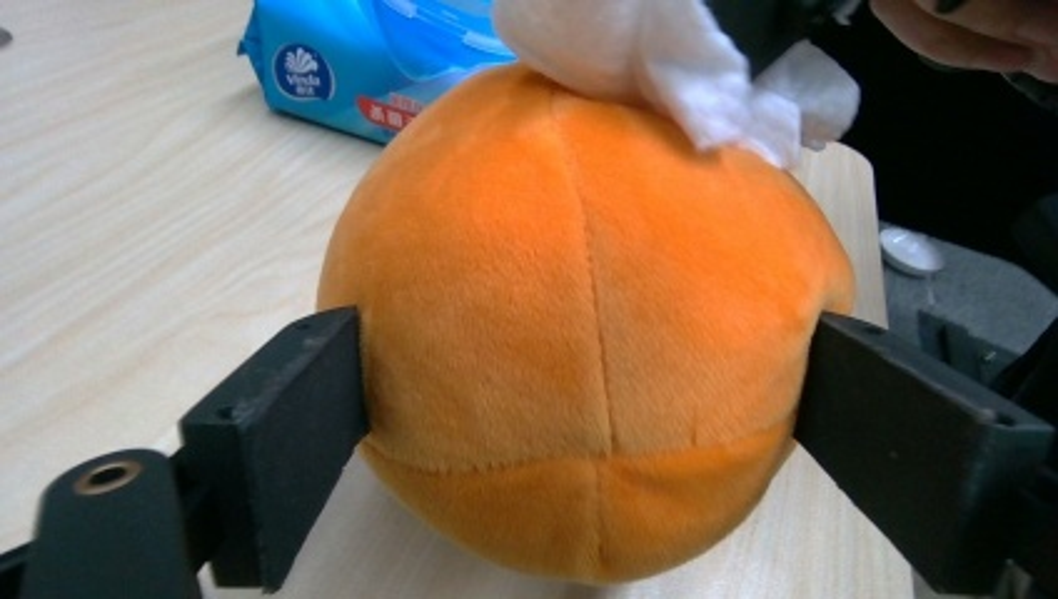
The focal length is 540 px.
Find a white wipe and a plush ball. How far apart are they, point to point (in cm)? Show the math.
White wipe: pixel (640, 53), depth ~ 9.0 cm
Plush ball: pixel (592, 273), depth ~ 7.3 cm
Offset across the image ~ 3.9 cm
Depth offset = 9.0 - 7.3 = 1.7 cm
Straight-line distance = sqrt(offset across the image**2 + depth offset**2) = sqrt(3.9**2 + 1.7**2) = 4.3 cm
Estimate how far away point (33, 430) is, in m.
0.161
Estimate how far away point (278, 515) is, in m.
0.066
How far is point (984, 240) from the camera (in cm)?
129.5
